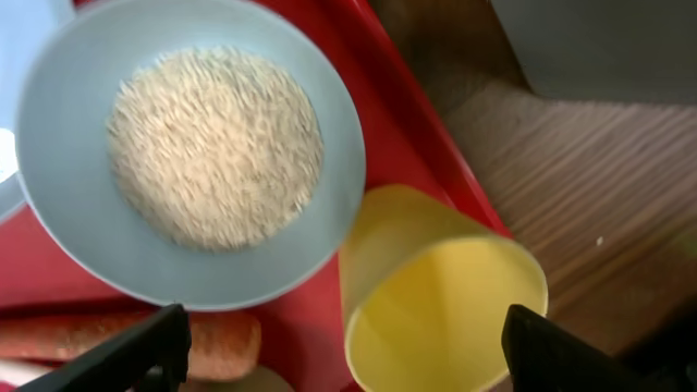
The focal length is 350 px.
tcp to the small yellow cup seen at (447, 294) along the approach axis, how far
Looks like 69 mm.
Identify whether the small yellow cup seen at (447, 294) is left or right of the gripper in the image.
I'm going with right.
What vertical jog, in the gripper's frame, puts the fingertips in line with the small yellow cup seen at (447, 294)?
It's 51 mm down in the gripper's frame.
